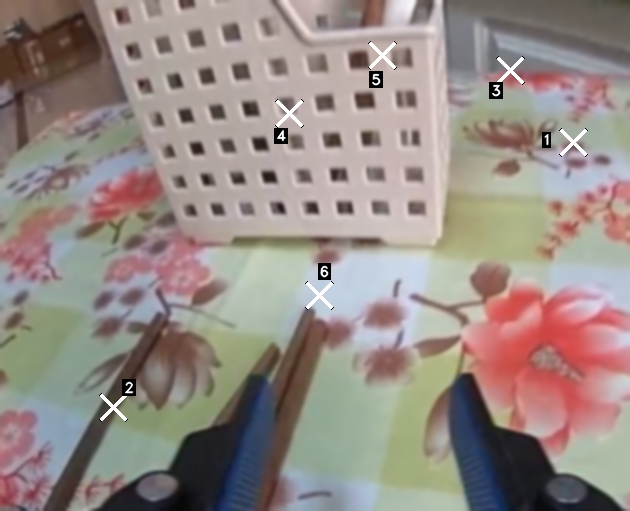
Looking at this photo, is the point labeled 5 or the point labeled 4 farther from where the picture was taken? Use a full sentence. In terms of distance to the camera, between the point labeled 5 and the point labeled 4 the larger belongs to the point labeled 4.
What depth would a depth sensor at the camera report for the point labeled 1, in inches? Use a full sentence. The point labeled 1 appears at a camera distance of 11.9 inches.
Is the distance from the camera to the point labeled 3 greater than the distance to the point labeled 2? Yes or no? Yes.
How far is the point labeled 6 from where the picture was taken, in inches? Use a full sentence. The distance from the camera to the point labeled 6 is 9.3 inches.
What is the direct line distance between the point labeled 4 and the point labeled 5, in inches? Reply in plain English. Straight-line distance, the point labeled 4 to the point labeled 5: 2.0 inches.
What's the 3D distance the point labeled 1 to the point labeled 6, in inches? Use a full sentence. From the point labeled 1 to the point labeled 6 it is 7.9 inches.
